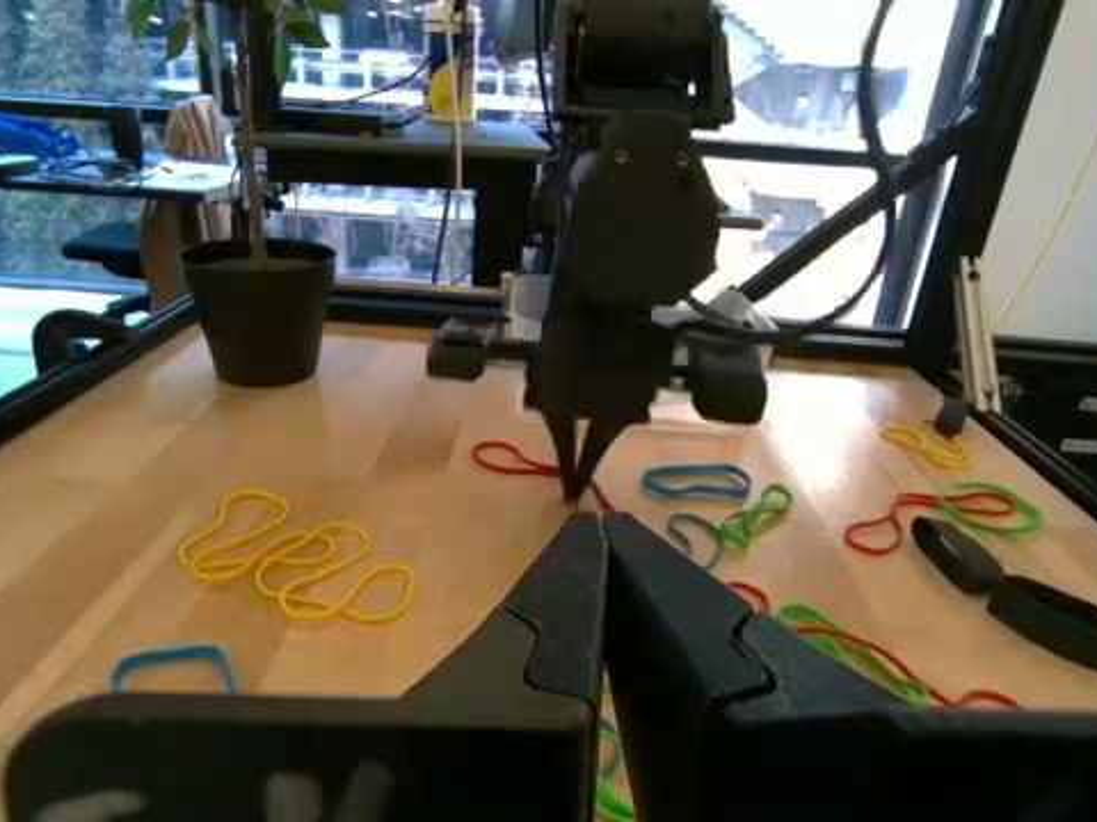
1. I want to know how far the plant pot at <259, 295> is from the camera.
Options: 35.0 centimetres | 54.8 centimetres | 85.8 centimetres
54.8 centimetres
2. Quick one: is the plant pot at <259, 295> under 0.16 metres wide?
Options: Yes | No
Yes
